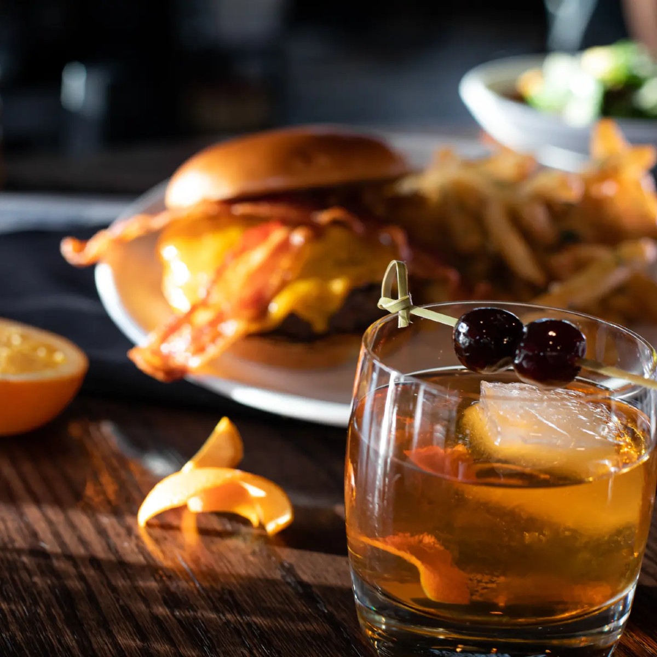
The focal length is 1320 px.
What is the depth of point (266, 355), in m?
0.554
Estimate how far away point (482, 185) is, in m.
0.613
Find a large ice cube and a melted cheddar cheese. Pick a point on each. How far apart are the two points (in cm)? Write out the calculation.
Large ice cube: at (556, 452), depth ≈ 35.5 cm
Melted cheddar cheese: at (299, 293), depth ≈ 56.3 cm
Offset across the image ≈ 8.8 cm
Depth offset = 56.3 − 35.5 = 20.8 cm
Straight-line distance = √(offset across the image² + depth offset²) = √(8.8² + 20.8²) = 22.6 cm
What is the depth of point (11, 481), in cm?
45.5
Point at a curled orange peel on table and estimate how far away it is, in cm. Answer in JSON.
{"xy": [220, 486], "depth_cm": 43.4}
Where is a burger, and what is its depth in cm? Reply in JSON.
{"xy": [269, 249], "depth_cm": 56.1}
